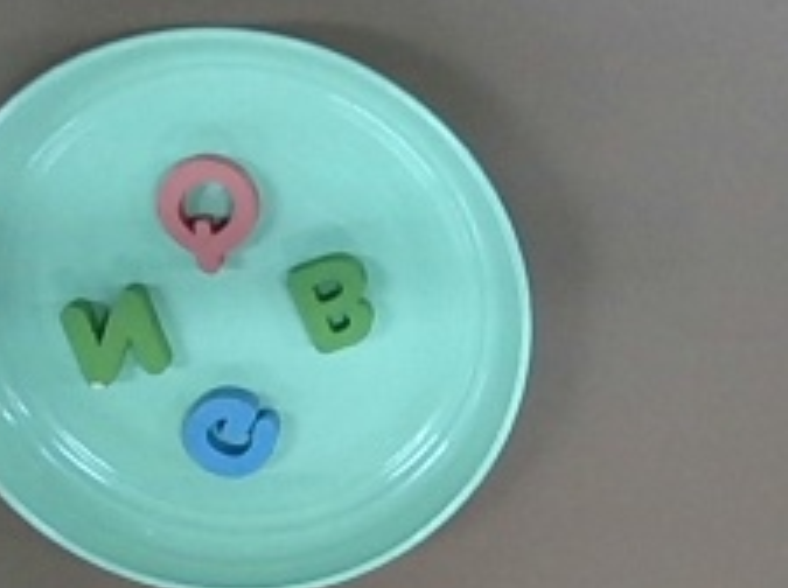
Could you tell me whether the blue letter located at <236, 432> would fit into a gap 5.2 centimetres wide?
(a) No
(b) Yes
(b) Yes
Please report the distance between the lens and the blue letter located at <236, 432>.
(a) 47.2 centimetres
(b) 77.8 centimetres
(a) 47.2 centimetres
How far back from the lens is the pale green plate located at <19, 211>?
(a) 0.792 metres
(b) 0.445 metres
(b) 0.445 metres
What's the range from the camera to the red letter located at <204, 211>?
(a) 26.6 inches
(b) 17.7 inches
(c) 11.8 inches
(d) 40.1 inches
(b) 17.7 inches
